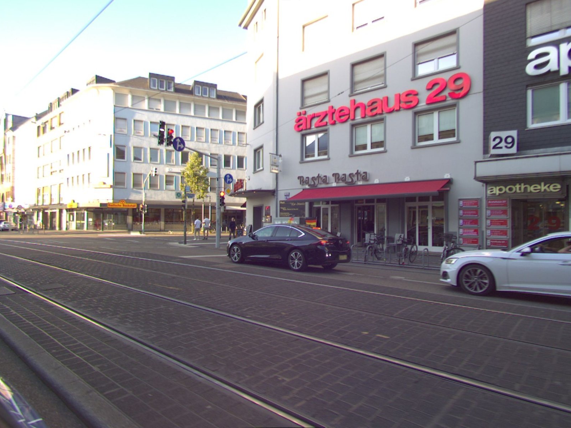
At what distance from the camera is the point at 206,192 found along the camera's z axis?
1588 inches

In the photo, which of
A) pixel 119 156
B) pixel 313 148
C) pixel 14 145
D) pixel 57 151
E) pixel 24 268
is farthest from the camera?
pixel 14 145

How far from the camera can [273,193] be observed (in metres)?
21.8

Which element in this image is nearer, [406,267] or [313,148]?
[406,267]

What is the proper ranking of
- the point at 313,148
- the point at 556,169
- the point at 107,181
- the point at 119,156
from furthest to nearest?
the point at 119,156 → the point at 107,181 → the point at 313,148 → the point at 556,169

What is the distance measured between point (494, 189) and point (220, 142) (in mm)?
37175

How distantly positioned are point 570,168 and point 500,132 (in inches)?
98.6

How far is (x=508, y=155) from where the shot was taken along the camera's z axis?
1340cm

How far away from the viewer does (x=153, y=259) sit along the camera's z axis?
1309 cm

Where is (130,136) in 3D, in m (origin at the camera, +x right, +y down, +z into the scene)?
(-18.08, -8.82, 41.67)

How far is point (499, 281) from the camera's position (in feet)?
23.4

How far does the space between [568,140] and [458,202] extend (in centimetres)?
416

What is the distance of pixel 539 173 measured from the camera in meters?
11.7

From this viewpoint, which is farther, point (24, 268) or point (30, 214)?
point (30, 214)

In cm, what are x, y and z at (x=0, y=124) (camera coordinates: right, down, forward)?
(-5593, -1705, 7027)

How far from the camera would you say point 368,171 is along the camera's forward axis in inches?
693

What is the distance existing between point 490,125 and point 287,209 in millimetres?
11142

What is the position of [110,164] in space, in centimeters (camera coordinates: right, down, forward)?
(-2000, -546, 4073)

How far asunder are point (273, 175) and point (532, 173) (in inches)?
534

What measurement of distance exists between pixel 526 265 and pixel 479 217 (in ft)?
26.7

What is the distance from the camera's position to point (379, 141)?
17.5m

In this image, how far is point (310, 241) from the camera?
10481 mm

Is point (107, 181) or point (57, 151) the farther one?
point (57, 151)
